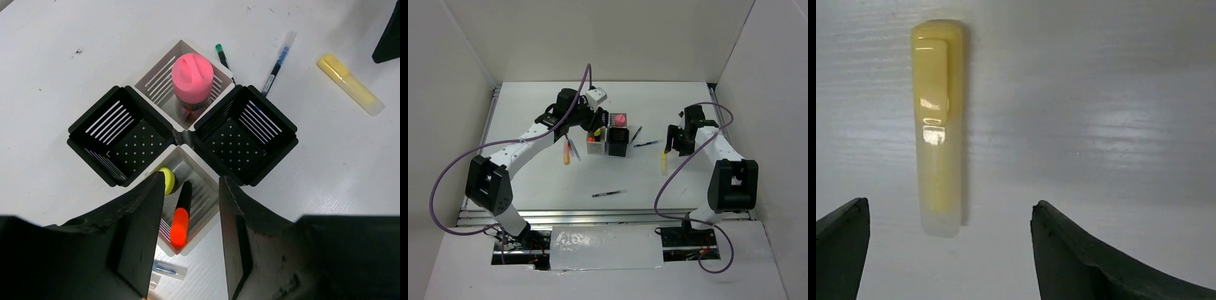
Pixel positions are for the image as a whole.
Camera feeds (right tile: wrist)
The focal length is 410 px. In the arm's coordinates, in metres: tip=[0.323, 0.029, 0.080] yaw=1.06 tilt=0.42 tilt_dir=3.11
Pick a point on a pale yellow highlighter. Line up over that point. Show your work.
Pale yellow highlighter: pixel (938, 128)
Spot straight below the gripper: (981, 129)
Error right in the picture ~ -0.019 m
Error up in the picture ~ 0.004 m
Picture right, in the arm's axes = (cos(yaw), sin(yaw)) = (cos(1.06), sin(1.06)) = (0.489, 0.872)
Picture up, in the arm's axes = (-sin(yaw), cos(yaw)) = (-0.872, 0.489)
Move = error right * picture right + error up * picture up = -0.019 * (0.489, 0.872) + 0.004 * (-0.872, 0.489) = (-0.013, -0.015) m
Target = tip + move = (0.323, 0.029) + (-0.013, -0.015) = (0.310, 0.014) m
Distance to move = sqrt((-0.013)**2 + (-0.015)**2) = 0.01985 m
Lined up already (within 0.02 m)? 0.01985 < 0.02, so yes
